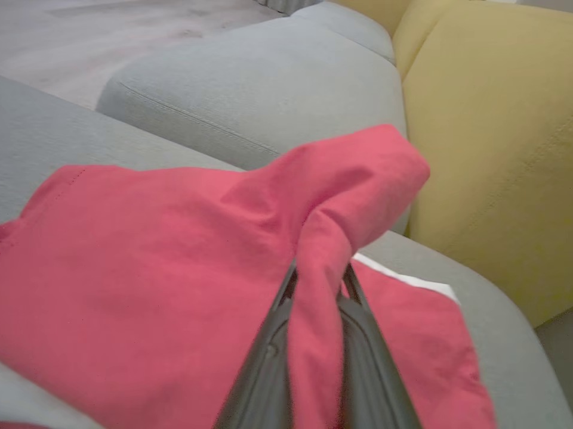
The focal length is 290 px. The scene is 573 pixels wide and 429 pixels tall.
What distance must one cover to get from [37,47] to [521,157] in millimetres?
1537

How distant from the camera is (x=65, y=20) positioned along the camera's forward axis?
4.566 feet

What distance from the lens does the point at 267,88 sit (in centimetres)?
54.9

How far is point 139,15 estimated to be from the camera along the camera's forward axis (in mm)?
1718

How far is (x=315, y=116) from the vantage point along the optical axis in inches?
20.98

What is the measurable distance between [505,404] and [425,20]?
1558 mm

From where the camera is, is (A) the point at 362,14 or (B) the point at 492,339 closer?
(B) the point at 492,339

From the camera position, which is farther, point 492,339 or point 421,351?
point 492,339

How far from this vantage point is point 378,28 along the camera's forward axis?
193.4cm

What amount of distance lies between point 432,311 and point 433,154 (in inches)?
18.68

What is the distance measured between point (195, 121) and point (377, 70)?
781mm

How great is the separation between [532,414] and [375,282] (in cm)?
18.6

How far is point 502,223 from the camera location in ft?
1.312

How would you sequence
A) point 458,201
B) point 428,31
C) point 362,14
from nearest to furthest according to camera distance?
point 458,201 → point 428,31 → point 362,14

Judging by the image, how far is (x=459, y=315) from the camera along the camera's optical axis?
220 mm

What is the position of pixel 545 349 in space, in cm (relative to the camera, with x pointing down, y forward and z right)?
(25.1, 47.5, 48.4)

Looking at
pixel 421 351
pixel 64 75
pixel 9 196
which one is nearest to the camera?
pixel 421 351

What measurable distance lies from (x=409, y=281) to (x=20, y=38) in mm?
1592

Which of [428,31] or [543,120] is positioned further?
[428,31]

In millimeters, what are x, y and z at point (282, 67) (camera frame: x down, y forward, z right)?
(-316, 658, -8)

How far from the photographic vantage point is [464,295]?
1.004 feet

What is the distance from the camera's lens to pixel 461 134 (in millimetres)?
523

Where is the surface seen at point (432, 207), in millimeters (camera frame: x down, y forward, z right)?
(-14, 508, 263)
